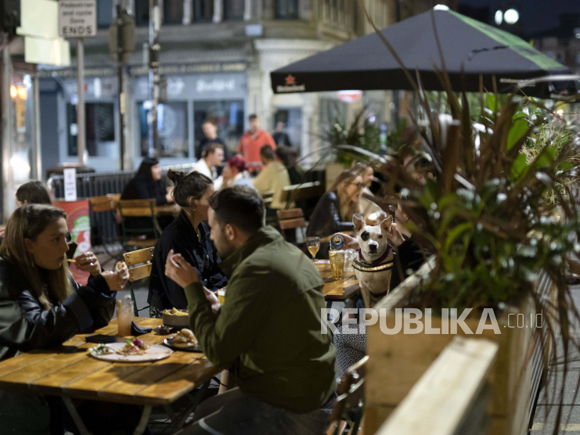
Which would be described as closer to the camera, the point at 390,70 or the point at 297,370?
the point at 297,370

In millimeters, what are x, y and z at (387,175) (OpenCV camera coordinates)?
(323, -138, 4679)

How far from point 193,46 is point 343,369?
140ft

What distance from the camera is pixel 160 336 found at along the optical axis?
6998mm

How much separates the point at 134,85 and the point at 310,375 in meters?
47.3

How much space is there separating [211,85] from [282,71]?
1413 inches

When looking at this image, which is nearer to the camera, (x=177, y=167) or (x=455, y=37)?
(x=455, y=37)

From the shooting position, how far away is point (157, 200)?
20.1 meters

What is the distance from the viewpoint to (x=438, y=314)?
441cm

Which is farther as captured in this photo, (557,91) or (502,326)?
(557,91)

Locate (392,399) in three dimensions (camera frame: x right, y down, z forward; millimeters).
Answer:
(315, 560, 4362)

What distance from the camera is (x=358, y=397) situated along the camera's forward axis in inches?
221

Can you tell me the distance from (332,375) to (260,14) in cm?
4425

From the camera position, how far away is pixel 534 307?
5.07 meters

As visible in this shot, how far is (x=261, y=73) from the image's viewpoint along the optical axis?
160 ft

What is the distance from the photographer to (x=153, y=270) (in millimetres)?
9063

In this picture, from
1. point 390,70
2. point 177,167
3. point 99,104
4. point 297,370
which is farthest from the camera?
point 99,104

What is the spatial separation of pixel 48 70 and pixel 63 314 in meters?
49.0

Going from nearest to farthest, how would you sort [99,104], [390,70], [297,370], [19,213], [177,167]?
[297,370], [19,213], [390,70], [177,167], [99,104]

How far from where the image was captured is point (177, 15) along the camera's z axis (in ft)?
172

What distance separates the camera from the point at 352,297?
1073 cm

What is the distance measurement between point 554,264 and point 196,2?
4786 centimetres

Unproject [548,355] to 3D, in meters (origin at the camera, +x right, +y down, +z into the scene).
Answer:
(1.11, 0.59, 6.10)
